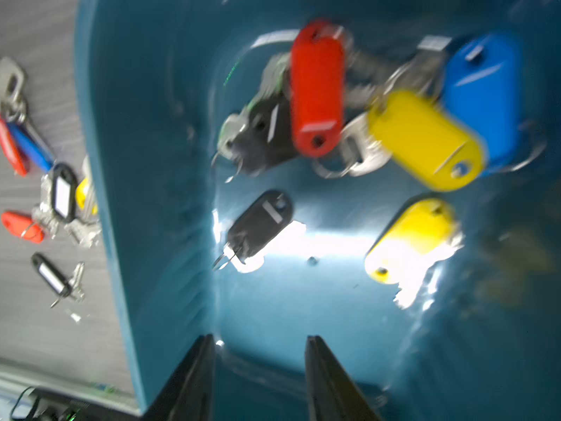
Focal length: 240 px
Does the box at (332, 316) lie within 4.2 cm of the gripper's fingertips in a direct line? Format: JSON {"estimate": false}
To get to the lone yellow tag at (413, 237), does the box at (332, 316) need to travel up or down in the frame? Format: JSON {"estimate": "up"}
Does the lone black tag at (262, 221) need to move down or up in the image so that it reaches the box at (332, 316)? Format: JSON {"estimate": "down"}
would moving the lone yellow tag at (413, 237) left put more distance between it and the gripper? Format: JSON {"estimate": false}
Is the lone black tag at (262, 221) on the right-hand or left-hand side of the lone yellow tag at (413, 237) in this picture? Format: JSON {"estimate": "left"}
